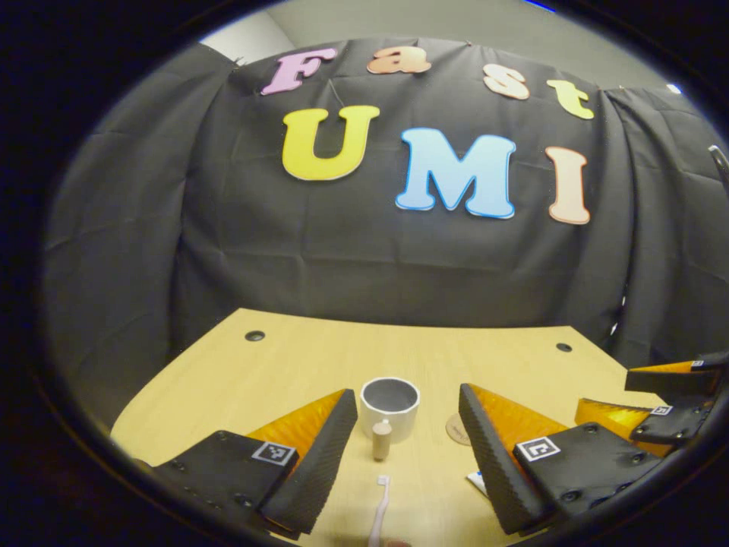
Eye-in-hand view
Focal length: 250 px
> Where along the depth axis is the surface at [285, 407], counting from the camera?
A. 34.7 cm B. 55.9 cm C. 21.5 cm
A. 34.7 cm
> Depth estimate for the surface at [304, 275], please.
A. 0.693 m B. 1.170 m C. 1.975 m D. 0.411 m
A. 0.693 m
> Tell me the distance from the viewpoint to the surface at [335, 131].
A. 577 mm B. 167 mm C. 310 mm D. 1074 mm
A. 577 mm
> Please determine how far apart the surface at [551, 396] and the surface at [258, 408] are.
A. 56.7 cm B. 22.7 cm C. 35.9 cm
A. 56.7 cm
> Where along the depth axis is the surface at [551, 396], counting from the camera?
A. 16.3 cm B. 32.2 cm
B. 32.2 cm
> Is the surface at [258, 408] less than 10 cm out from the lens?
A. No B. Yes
A. No
